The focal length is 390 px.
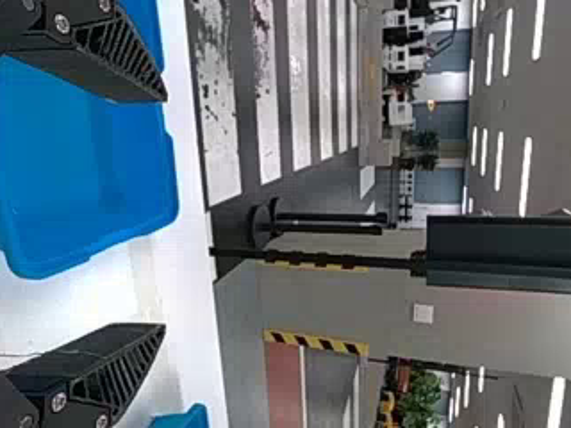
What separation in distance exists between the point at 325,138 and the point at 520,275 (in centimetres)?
322.6

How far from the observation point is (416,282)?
2.46 m

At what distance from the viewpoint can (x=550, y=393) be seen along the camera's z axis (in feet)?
14.28

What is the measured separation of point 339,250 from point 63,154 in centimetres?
240.4

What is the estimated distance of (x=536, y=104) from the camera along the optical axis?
5.41m

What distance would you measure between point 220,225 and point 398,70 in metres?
8.19

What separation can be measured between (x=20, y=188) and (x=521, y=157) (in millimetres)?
6951

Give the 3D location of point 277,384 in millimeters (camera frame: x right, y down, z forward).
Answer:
(-65, 1467, 3321)

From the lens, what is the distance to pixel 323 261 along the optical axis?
72.32 inches

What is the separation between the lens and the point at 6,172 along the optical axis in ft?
1.30

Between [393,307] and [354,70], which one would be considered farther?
[354,70]

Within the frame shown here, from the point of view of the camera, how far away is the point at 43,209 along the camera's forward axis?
440 mm

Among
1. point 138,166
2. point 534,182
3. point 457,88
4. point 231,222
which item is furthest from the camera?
point 457,88

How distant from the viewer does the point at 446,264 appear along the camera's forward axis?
164.0cm

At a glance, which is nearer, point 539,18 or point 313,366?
point 313,366

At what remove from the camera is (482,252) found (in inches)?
63.80

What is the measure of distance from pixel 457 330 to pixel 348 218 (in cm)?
104.0

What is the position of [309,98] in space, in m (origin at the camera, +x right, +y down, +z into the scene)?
(0.247, -1.159, 3.870)

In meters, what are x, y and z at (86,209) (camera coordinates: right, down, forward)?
(-0.251, -0.006, 0.499)

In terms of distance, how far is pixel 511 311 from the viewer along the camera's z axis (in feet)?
7.51

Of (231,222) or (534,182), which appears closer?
(231,222)

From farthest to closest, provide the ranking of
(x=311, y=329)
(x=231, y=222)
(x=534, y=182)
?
(x=534, y=182)
(x=311, y=329)
(x=231, y=222)

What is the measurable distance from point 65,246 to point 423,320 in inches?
97.44
